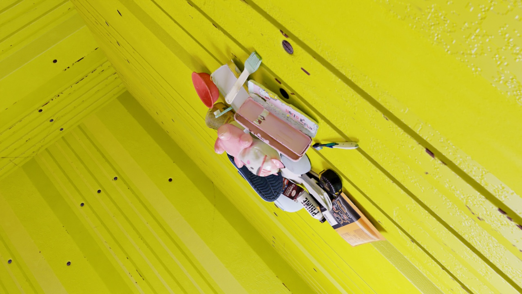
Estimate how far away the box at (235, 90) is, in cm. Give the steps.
Opposite edges: (255, 52), (215, 117)
Physical size: about 20.2 cm
Apparent size = sqrt((255 - 215)^2 + (117 - 52)^2) = 76 px
Focal length: about 370 px
Distance = focal length * physical size / apparent size = 370 * 20.2 / 76 = 98.3 cm
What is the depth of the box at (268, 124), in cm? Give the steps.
Opposite edges: (239, 107), (305, 152)
Physical size: about 19.0 cm
Apparent size = sqrt((305 - 239)^2 + (152 - 107)^2) = 80 px
Distance = focal length * physical size / apparent size = 370 * 19.0 / 80 = 87.9 cm
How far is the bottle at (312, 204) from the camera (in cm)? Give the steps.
Opposite edges: (299, 194), (324, 220)
Physical size: about 11.8 cm
Apparent size = sqrt((324 - 299)^2 + (220 - 194)^2) = 36 px
Distance = focal length * physical size / apparent size = 370 * 11.8 / 36 = 121.3 cm
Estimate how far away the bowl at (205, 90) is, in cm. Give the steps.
Opposite edges: (192, 72), (212, 107)
Physical size: about 13.1 cm
Apparent size = sqrt((212 - 192)^2 + (107 - 72)^2) = 40 px
Distance = focal length * physical size / apparent size = 370 * 13.1 / 40 = 121.2 cm
